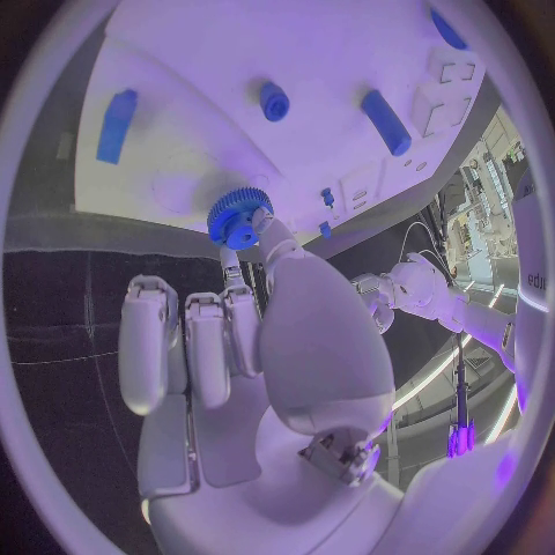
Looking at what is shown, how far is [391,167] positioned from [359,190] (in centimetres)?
5.6

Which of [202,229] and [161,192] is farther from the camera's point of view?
[202,229]

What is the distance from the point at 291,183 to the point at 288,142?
2.44 inches

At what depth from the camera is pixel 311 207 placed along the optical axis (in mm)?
221

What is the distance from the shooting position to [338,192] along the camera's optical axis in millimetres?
201

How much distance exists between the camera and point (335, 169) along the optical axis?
0.153 metres

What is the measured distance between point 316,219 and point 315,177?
0.366ft

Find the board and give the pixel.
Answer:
[208,69]

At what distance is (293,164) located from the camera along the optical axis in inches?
4.77

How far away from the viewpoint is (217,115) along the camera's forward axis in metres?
0.071

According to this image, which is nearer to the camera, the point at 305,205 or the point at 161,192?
the point at 161,192

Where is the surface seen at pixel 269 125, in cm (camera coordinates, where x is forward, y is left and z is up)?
(7.9, 0.1, 7.5)

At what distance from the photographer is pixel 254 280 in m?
0.905

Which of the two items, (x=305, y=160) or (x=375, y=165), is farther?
(x=375, y=165)

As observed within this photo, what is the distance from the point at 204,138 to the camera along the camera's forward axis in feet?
0.267

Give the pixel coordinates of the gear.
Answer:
(239,215)

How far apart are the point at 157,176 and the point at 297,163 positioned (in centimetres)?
11.4

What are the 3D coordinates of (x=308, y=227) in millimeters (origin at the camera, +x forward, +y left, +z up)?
(288, -69, 77)

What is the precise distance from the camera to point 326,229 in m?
0.286
